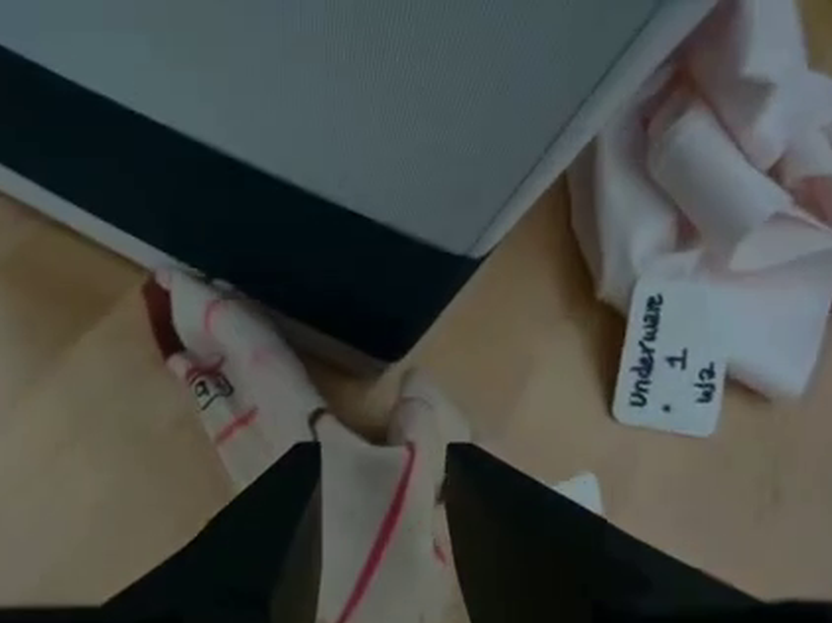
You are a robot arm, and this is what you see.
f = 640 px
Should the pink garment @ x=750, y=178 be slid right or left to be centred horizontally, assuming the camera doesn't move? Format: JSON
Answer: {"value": "left"}
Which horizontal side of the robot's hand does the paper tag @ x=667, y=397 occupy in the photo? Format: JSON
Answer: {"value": "right"}
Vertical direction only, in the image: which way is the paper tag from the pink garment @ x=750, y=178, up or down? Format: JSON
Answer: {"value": "down"}
